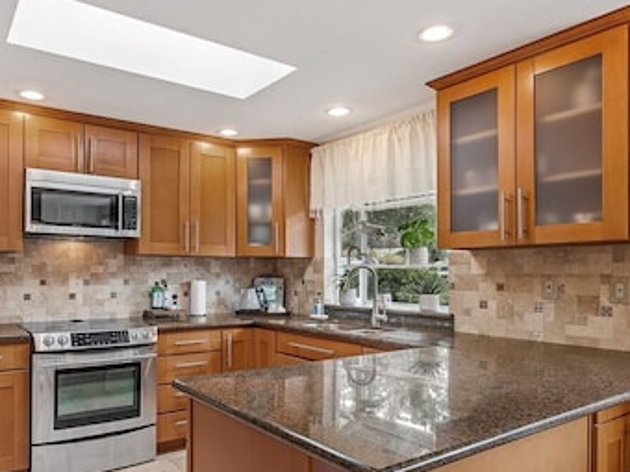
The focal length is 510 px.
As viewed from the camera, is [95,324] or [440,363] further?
[95,324]

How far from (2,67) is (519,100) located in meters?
2.65

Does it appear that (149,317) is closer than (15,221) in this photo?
No

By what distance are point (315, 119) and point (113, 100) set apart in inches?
55.2

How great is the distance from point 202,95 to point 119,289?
1708 mm

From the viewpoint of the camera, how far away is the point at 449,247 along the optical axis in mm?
2926

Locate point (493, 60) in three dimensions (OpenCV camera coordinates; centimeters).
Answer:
(87, -87, 274)

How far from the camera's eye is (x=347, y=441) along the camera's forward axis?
1.07 m

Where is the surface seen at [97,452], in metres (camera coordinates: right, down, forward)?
(-1.38, 1.36, 2.96)

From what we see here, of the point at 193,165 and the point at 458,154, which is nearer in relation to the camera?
the point at 458,154

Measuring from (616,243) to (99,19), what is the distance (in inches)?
110

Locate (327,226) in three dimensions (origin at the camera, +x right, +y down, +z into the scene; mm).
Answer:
(72, -67, 4358)

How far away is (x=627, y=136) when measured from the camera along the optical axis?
7.48 feet

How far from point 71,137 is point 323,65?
1833 millimetres

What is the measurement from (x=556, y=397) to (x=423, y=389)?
1.22ft

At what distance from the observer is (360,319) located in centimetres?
391

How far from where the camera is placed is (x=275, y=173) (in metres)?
4.29

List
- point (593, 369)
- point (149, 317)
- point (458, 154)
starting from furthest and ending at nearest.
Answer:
point (149, 317)
point (458, 154)
point (593, 369)

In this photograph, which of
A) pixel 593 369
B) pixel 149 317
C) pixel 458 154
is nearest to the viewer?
pixel 593 369

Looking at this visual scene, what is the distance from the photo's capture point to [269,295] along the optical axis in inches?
177

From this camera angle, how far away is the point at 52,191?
3199 mm

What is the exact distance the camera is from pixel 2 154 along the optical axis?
3.07m

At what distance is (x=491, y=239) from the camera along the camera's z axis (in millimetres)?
2716
